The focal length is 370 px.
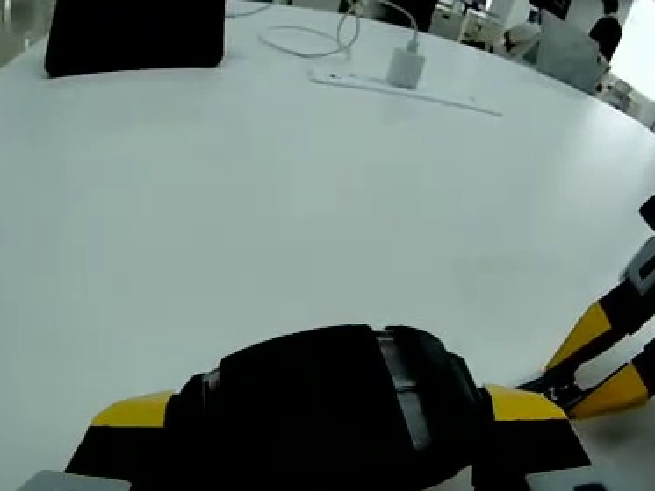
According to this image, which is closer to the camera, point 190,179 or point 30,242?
point 30,242

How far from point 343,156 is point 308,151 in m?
0.029

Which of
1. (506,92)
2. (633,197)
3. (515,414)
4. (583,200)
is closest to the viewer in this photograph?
(515,414)

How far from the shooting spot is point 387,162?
0.310m

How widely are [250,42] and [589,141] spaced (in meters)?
0.636

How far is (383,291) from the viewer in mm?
204

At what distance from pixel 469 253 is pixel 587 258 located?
5.29 inches

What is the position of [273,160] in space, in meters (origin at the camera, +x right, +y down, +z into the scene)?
(-0.042, -0.064, 0.275)

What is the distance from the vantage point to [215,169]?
0.252m

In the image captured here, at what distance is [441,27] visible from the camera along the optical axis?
10.040 feet

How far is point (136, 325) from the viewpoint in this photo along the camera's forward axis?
15.6 cm

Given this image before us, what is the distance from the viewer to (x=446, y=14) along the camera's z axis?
2.997m

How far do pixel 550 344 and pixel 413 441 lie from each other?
18.2cm

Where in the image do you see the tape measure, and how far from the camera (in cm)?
(320, 442), 6.1 cm

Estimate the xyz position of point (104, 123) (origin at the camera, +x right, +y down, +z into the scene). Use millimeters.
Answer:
(-193, -99, 267)

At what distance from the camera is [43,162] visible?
0.706 feet

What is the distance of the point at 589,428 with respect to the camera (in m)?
0.153

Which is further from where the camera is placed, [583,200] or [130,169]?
[583,200]
